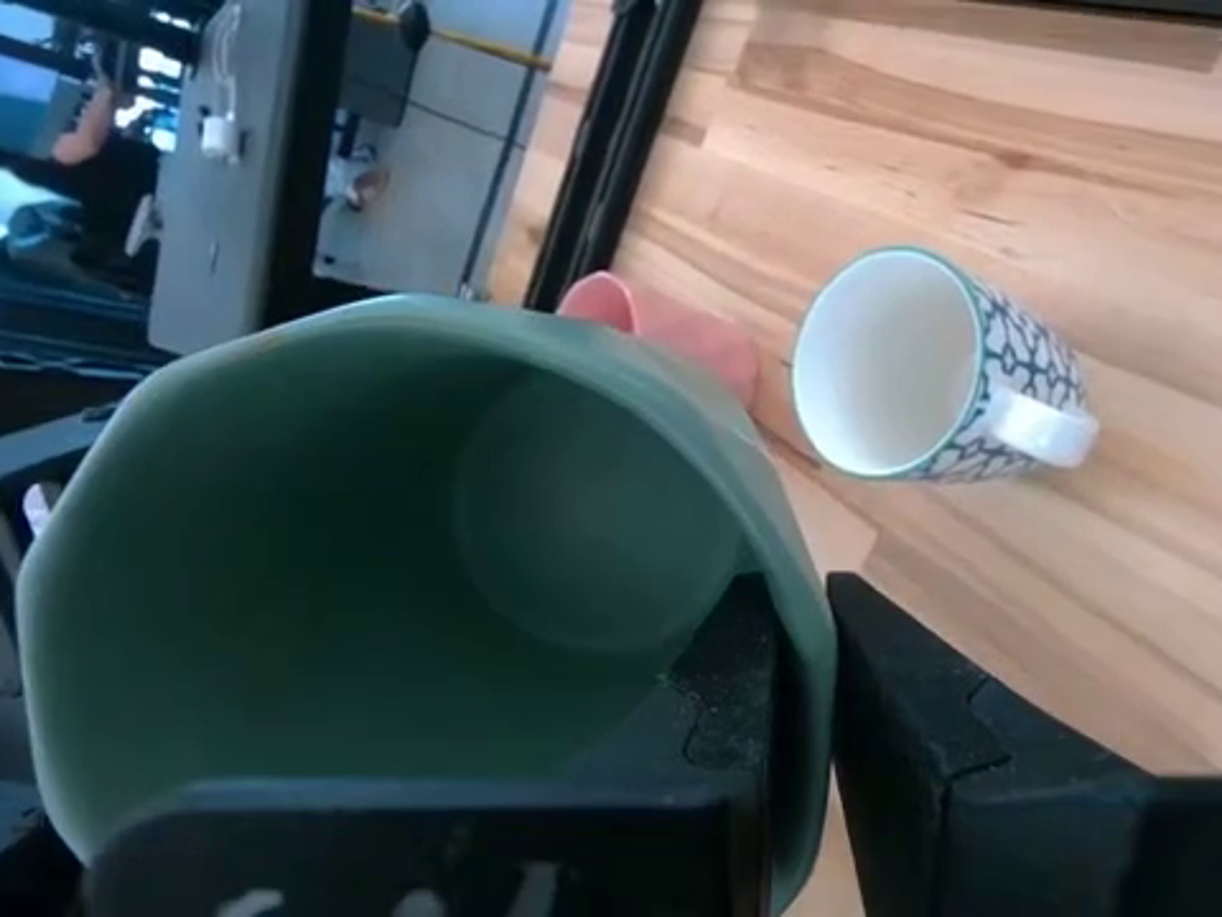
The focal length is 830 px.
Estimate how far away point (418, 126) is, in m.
3.072
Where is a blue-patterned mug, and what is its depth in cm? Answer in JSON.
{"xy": [940, 380], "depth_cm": 34.9}
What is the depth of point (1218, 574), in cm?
30.5
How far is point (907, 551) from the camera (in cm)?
40.5
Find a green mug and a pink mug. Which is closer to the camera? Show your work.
Green mug: at (418, 510), depth ≈ 14.9 cm
Pink mug: at (607, 301), depth ≈ 45.6 cm
Depths: 14.9 < 45.6
Closer: green mug
